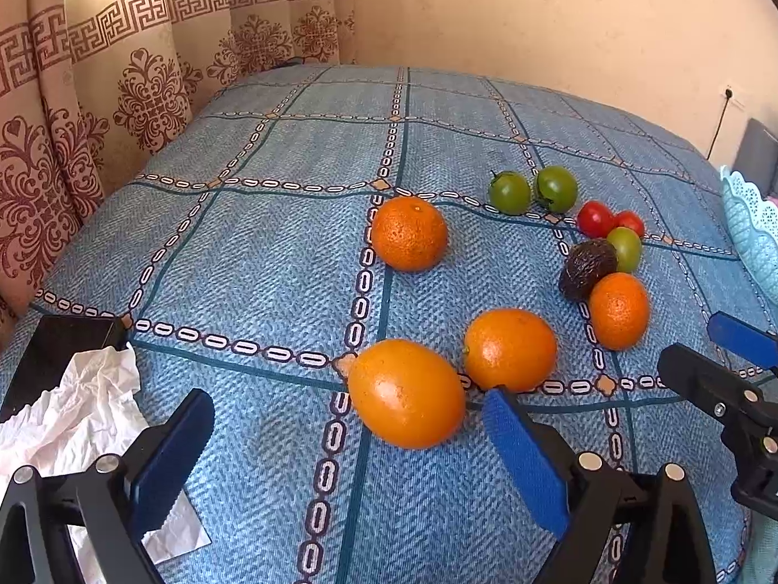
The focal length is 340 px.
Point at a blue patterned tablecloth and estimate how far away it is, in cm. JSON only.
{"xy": [262, 271], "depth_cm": 18.2}
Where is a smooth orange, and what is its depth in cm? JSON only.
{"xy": [406, 392], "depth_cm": 10.5}
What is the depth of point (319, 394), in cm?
13.5
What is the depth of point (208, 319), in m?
0.16
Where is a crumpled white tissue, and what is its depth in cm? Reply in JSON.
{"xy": [72, 428], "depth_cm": 10.6}
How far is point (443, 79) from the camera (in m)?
0.42
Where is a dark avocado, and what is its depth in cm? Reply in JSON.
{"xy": [587, 268], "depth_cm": 14.1}
